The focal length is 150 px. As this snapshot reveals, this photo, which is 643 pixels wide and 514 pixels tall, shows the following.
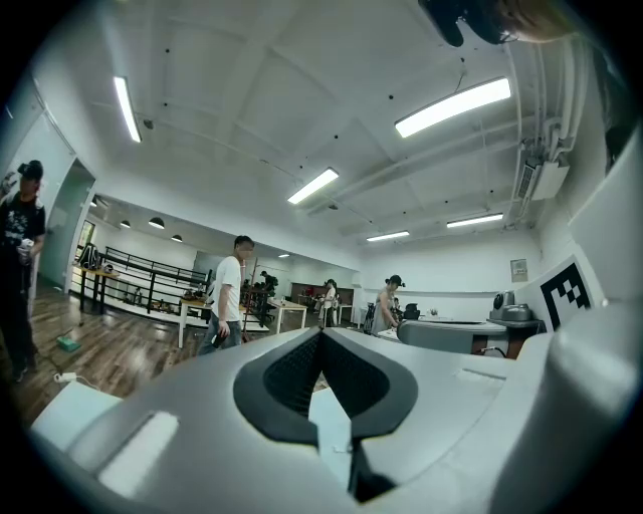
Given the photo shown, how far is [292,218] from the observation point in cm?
414.2

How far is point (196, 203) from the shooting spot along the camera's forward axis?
8.567 feet

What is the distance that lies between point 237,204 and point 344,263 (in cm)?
376.9

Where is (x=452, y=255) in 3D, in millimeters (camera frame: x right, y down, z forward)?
(3864, 17, 3650)

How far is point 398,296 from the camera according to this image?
181.57 inches

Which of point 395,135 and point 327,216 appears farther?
point 327,216

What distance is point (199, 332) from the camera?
2.175 metres

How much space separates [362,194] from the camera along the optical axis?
3291 mm

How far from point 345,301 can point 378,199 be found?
4042mm

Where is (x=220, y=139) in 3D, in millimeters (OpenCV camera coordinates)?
(-1910, -2205, 2138)

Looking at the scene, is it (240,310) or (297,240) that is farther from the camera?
(297,240)

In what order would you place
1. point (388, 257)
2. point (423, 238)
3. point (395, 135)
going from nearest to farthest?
point (395, 135) < point (423, 238) < point (388, 257)

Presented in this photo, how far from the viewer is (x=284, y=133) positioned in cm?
210.4

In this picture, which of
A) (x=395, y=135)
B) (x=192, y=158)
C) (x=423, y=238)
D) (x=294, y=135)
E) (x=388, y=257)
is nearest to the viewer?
(x=395, y=135)

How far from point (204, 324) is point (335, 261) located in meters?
3.997

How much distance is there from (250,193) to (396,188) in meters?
3.388

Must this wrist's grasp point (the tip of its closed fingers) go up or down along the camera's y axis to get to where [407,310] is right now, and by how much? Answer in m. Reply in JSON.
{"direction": "down", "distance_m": 1.156}

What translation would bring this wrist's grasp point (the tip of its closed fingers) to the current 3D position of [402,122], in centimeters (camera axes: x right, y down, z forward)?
(74.8, -128.8, 93.5)

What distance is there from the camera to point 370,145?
2118 millimetres

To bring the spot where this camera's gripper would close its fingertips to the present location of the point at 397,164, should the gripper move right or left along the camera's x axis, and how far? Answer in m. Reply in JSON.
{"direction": "right", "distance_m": 1.304}

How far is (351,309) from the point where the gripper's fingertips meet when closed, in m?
6.003

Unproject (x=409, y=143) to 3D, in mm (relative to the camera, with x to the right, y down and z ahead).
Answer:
(1393, -1776, 1876)

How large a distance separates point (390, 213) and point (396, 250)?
5.660ft

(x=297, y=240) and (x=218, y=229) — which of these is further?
(x=297, y=240)

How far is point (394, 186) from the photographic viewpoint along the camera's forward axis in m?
2.836

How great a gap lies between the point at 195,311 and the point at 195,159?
456.0 cm

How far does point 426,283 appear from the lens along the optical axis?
13.306ft
